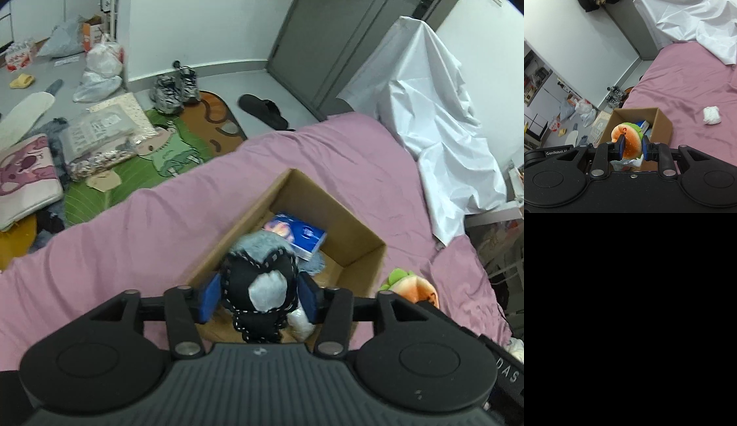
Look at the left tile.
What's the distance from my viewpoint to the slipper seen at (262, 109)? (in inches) 42.9 in
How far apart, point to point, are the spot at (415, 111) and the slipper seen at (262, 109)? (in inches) 28.8 in
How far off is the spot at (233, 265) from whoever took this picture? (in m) 0.141 m
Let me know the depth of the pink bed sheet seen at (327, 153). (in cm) 44.4 cm
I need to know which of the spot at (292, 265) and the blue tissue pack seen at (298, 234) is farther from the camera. the blue tissue pack seen at (298, 234)
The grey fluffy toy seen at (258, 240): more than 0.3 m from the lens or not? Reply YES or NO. NO
